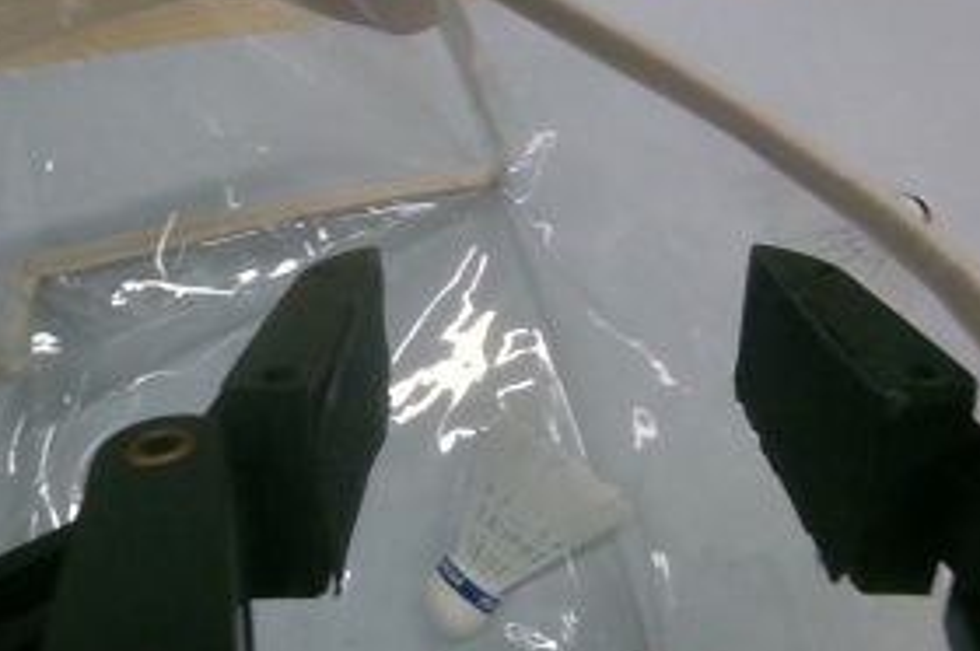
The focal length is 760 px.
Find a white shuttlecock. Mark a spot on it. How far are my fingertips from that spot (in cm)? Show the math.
Where the fingertips would meet: at (556, 309), depth ≈ 11.4 cm
White shuttlecock: at (544, 509), depth ≈ 30.5 cm
Ahead = object depth − fingertip depth = 30.5 − 11.4 = 19.1 cm
Right of the fingertips ≈ 1.2 cm
Down from the fingertips ≈ 9.3 cm
Total distance = √(ahead² + right² + down²) = √(19.1² + 1.2² + 9.3²) = 21.3 cm
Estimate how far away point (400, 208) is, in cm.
34.4
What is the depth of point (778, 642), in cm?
30.4
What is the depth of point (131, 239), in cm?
31.8
